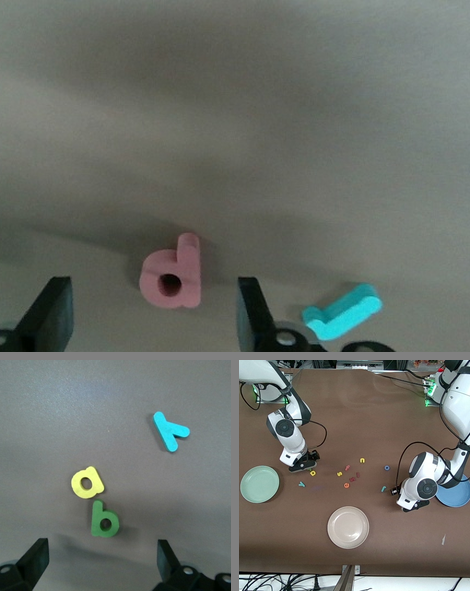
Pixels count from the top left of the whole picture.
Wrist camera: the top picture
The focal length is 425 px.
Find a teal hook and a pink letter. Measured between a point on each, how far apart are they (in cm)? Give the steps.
Teal hook: at (341, 313), depth ≈ 17.7 cm
Pink letter: at (173, 272), depth ≈ 17.2 cm
Difference across the image ≈ 7.3 cm
Depth difference = 17.7 - 17.2 = 0.5 cm
Distance = √(difference across the image² + depth difference²) = √(7.3² + 0.5²) = 7.3 cm
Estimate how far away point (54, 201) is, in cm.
16.8
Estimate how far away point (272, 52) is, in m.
0.144
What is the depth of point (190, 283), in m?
0.174
